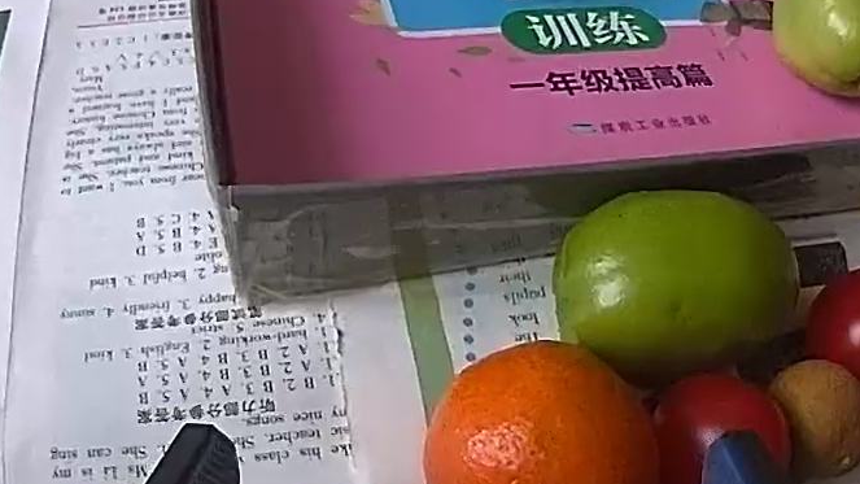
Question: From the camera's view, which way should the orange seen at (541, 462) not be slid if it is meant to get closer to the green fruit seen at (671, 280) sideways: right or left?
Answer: left

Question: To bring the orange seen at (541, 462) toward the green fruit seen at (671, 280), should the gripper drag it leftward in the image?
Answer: no

